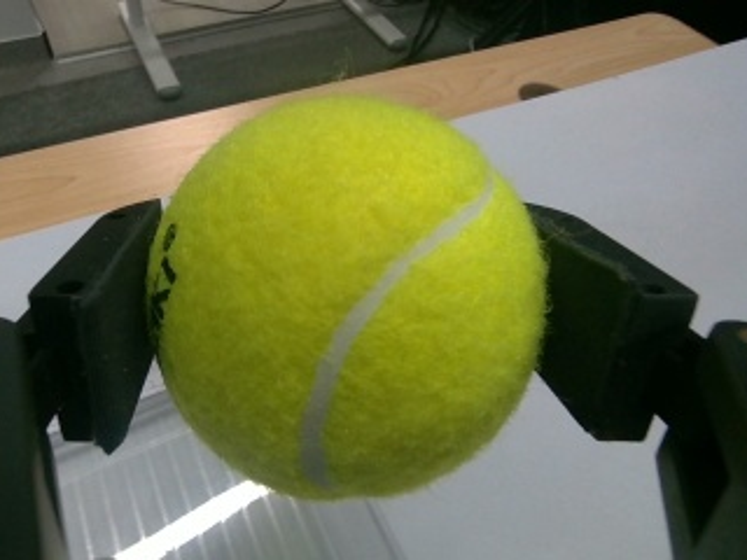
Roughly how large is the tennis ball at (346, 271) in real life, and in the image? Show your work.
Real size ≈ 5.3 cm
Edge pixels: (346, 96), (346, 495)
Size in pixels = 495 - 96 = 399 px
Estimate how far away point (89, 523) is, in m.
0.207
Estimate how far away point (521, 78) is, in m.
0.479
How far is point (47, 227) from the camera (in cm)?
33.4
